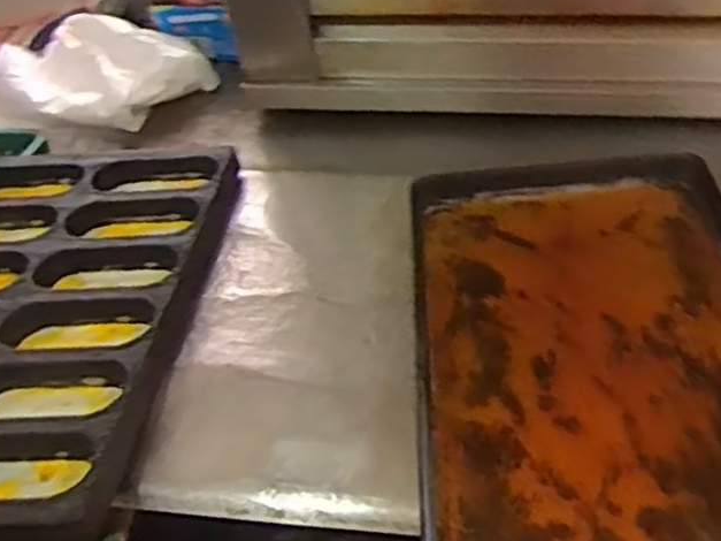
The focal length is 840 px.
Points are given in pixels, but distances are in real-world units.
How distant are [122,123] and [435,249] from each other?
68.1 cm

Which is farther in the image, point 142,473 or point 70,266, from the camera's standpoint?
point 70,266

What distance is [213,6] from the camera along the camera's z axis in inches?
60.99

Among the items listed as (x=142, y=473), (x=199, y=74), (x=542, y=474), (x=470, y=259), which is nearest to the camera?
(x=542, y=474)

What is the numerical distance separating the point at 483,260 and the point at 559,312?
0.400ft

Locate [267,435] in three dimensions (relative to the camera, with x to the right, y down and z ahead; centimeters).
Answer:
(-9.7, 18.0, 96.7)

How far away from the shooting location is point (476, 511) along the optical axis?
31.64 inches

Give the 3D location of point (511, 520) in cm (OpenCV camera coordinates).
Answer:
(14.4, 23.4, 79.2)

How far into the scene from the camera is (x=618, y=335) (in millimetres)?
947

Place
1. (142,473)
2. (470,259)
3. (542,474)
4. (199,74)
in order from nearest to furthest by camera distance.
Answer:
(542,474) < (142,473) < (470,259) < (199,74)

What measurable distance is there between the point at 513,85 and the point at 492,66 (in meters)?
0.054

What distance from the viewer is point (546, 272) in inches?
40.95

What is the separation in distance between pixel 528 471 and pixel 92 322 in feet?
1.761

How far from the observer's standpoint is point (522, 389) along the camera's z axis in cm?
90.3

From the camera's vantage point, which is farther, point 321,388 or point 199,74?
point 199,74

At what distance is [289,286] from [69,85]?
0.703 m

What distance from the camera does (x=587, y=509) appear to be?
2.580 ft

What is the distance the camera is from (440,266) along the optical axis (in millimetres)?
1044

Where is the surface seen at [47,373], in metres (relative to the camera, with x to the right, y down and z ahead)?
(-0.333, 0.109, 0.985)

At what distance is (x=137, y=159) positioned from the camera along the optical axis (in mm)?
1245

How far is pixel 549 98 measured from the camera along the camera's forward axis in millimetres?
1380

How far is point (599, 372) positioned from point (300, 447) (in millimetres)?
340
